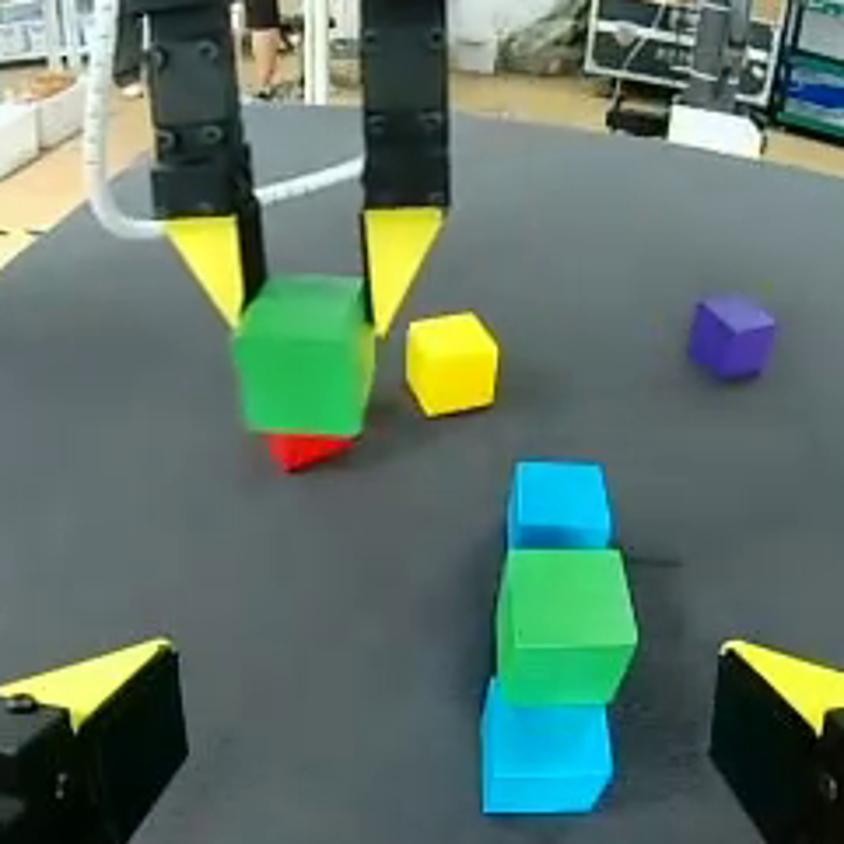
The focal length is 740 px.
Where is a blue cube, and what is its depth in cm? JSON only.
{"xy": [558, 506], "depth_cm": 23.9}
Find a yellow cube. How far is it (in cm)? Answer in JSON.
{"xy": [446, 351], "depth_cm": 30.5}
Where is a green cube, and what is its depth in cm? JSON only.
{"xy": [565, 597], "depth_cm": 17.4}
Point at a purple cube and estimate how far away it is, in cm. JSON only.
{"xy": [737, 330], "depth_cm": 33.5}
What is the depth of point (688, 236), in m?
0.482
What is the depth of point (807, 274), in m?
0.455
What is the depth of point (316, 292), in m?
0.192
